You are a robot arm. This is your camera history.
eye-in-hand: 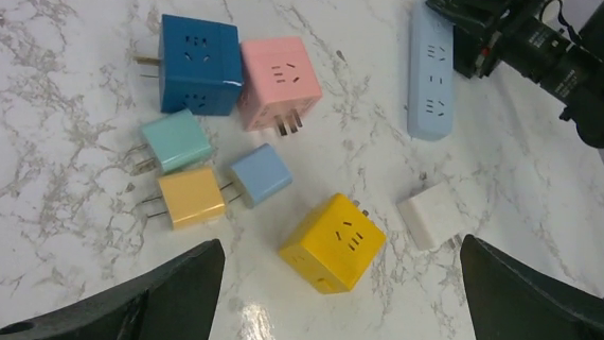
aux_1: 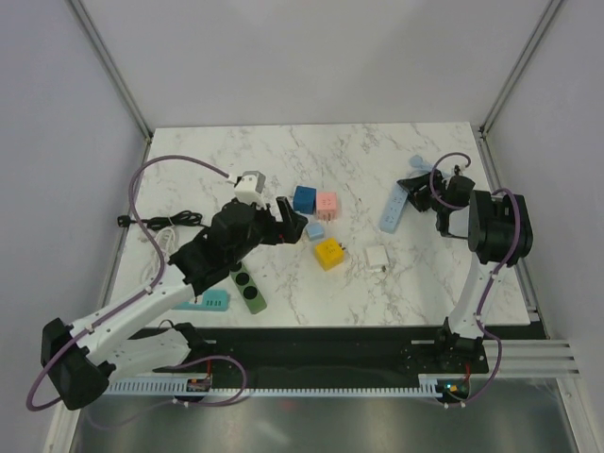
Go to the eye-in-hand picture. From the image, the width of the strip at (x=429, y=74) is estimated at 52 millimetres.
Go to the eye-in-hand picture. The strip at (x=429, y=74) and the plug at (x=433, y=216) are 169 millimetres apart.
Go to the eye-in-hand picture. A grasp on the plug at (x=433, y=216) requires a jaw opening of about 56 millimetres.
